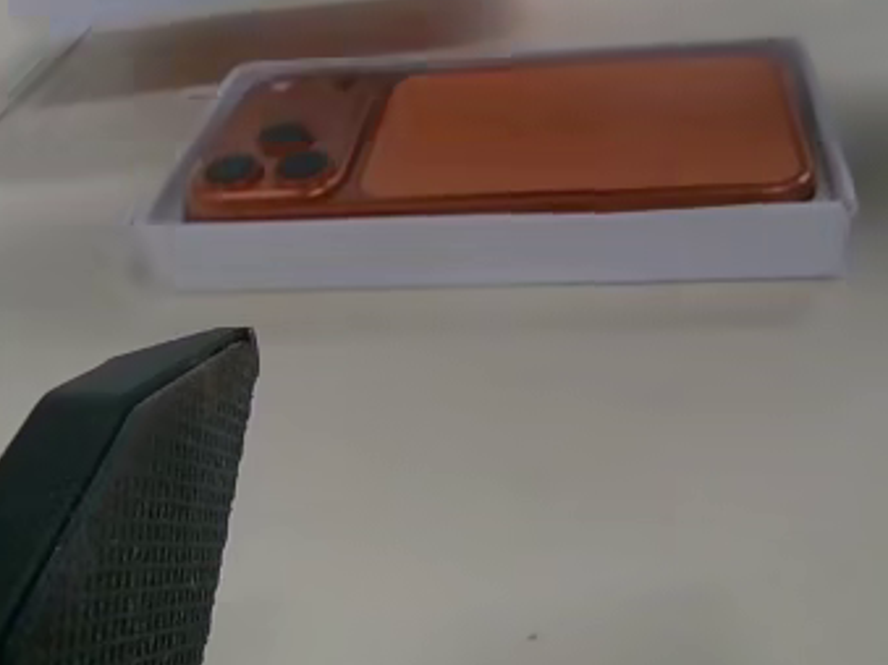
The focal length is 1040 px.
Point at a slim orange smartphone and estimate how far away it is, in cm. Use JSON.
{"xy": [611, 129], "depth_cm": 27.0}
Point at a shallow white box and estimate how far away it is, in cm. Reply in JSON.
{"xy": [776, 239], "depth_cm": 23.9}
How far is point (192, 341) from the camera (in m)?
0.093
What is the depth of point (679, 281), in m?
0.248
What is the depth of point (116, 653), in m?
0.069
